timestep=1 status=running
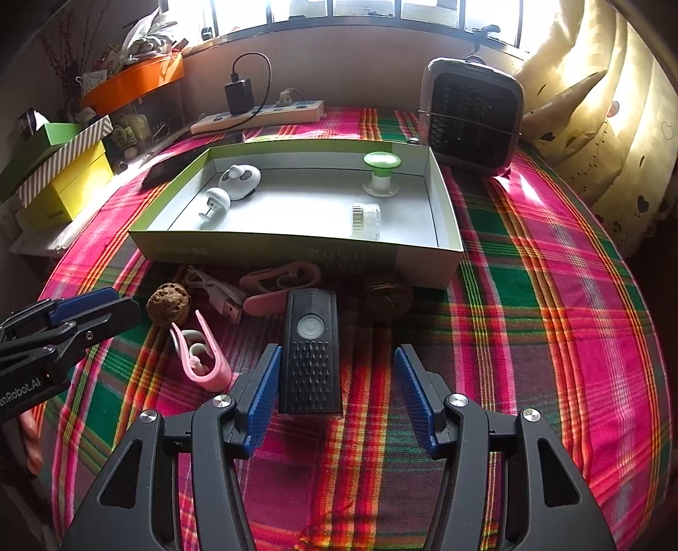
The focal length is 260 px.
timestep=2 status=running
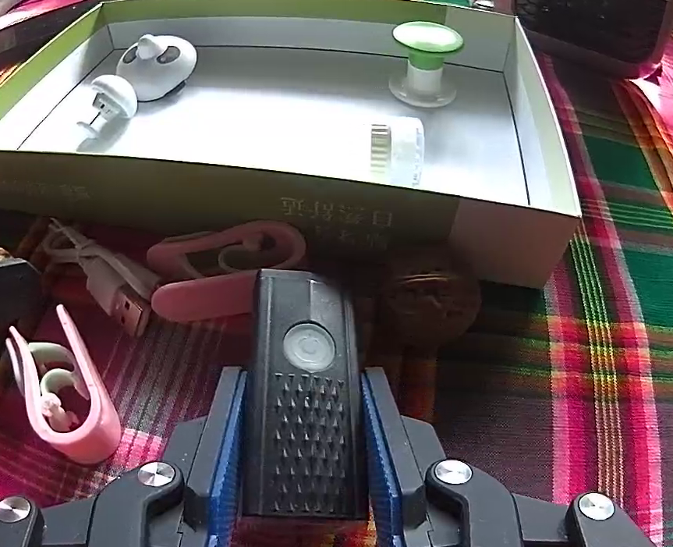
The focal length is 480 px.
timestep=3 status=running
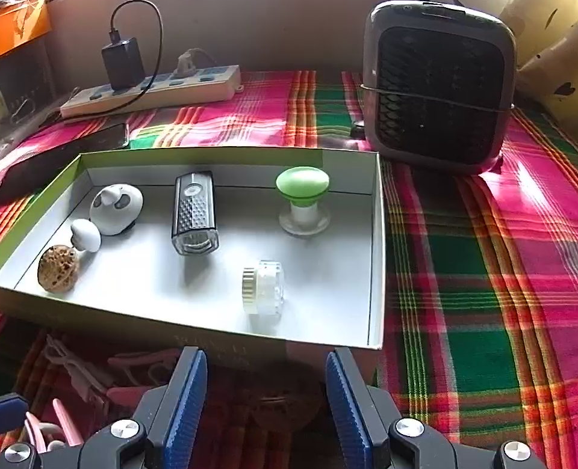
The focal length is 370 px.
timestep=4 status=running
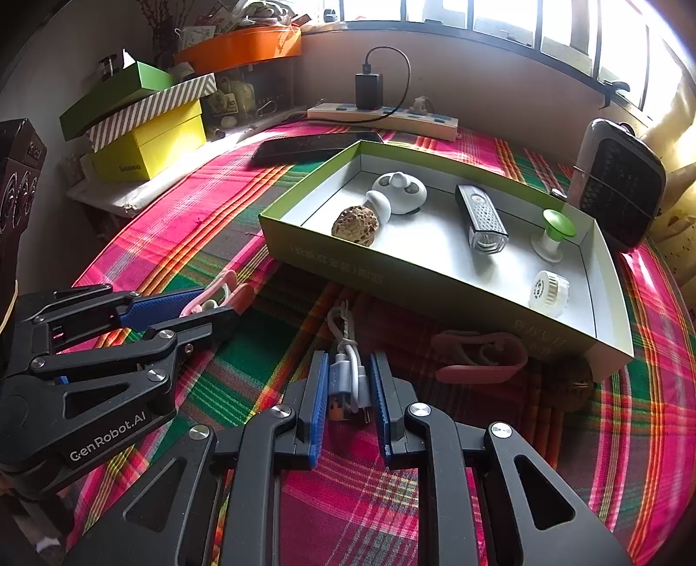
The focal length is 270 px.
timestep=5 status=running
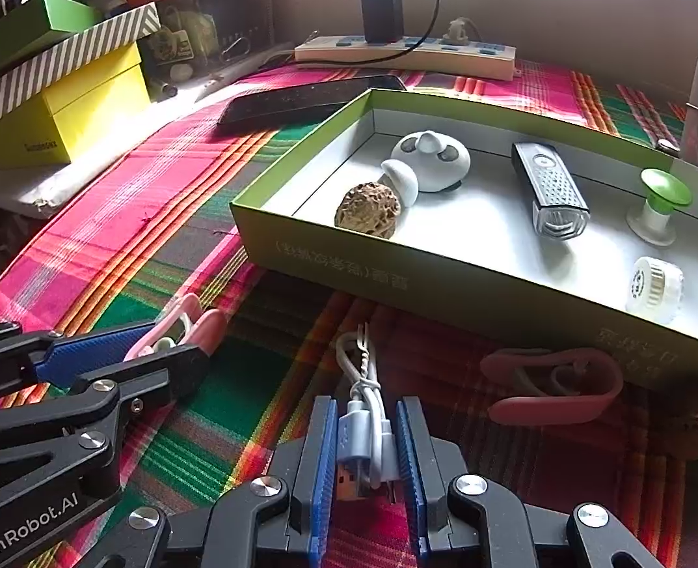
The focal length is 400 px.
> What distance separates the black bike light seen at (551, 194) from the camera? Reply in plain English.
About 0.169 metres.
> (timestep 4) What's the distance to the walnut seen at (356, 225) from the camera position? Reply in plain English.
It's about 0.154 metres away.
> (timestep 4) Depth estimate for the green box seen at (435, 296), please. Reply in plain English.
0.126 metres or so.
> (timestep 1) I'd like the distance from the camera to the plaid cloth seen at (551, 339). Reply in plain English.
0.129 metres.
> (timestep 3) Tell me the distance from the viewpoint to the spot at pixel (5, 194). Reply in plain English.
The depth is 0.295 metres.
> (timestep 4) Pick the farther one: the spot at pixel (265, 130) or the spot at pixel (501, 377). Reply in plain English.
The spot at pixel (265, 130), by depth.
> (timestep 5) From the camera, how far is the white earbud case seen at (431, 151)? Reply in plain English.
It's roughly 0.207 metres from the lens.
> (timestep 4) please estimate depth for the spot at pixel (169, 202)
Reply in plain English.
0.247 metres or so.
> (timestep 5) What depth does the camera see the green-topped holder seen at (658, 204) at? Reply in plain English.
It's about 0.162 metres away.
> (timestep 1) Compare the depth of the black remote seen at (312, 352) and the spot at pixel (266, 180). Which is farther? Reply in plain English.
My answer is the spot at pixel (266, 180).
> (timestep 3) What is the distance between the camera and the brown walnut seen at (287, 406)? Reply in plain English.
Maybe 0.131 metres.
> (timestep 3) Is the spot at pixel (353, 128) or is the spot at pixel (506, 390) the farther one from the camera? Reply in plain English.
The spot at pixel (353, 128) is further.
